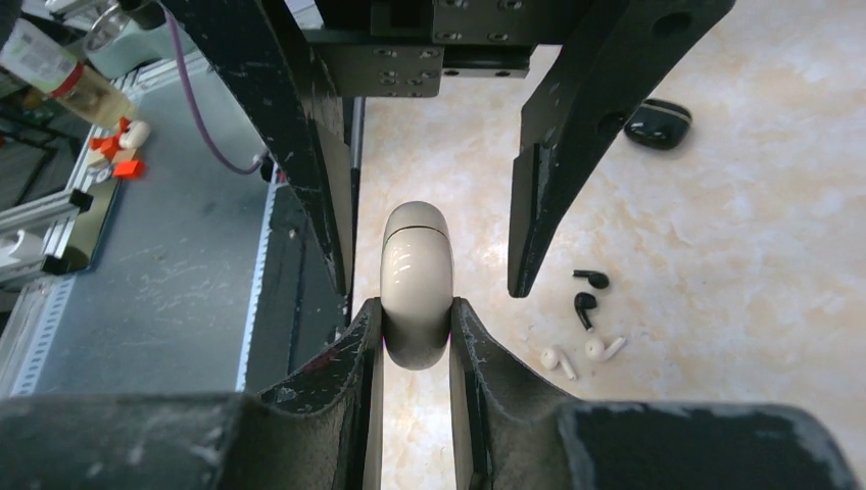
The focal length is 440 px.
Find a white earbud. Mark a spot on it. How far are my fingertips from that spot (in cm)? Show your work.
Where the fingertips would meet: at (421, 309), depth ≈ 14.9 cm
White earbud: at (599, 354), depth ≈ 34.3 cm
Forward = object depth - fingertip depth = 34.3 - 14.9 = 19.4 cm
Right of the fingertips ≈ 13.4 cm
Down from the fingertips ≈ 6.3 cm
Total distance = √(forward² + right² + down²) = √(19.4² + 13.4² + 6.3²) = 24.4 cm
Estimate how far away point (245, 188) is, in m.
0.590
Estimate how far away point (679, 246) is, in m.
0.361
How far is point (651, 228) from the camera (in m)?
0.375
